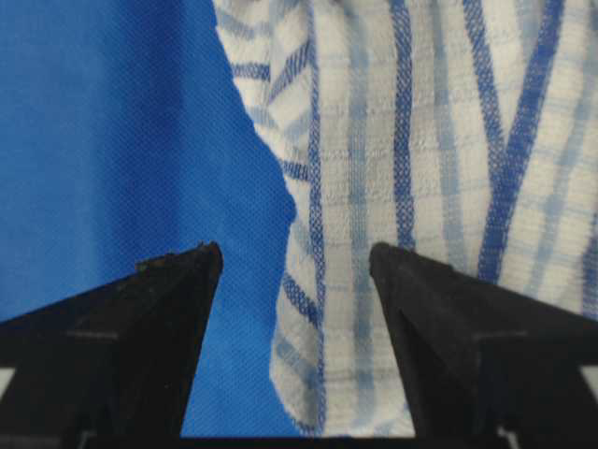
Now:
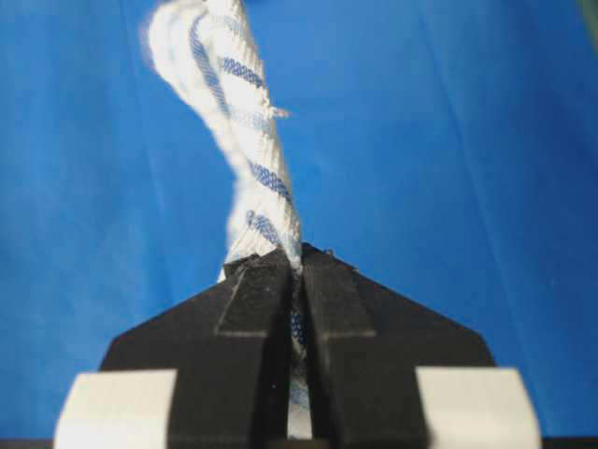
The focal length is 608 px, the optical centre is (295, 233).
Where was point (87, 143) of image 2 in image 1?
out of view
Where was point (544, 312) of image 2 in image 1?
out of view
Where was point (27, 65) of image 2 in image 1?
out of view
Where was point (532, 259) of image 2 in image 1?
out of view
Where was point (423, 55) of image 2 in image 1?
out of view
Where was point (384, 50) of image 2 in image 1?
out of view
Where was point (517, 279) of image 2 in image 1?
out of view
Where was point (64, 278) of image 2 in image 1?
out of view
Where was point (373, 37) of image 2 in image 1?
out of view
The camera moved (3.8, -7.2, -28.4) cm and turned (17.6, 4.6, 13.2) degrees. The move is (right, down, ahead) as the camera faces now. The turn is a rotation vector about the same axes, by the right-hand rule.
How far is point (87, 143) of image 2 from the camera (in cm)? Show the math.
Same point in image 1: out of view, so can't triangulate
Depth by eye ≈ 52.9 cm
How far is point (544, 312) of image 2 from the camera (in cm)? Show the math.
Same point in image 1: out of view, so can't triangulate
Depth by eye ≈ 50.7 cm
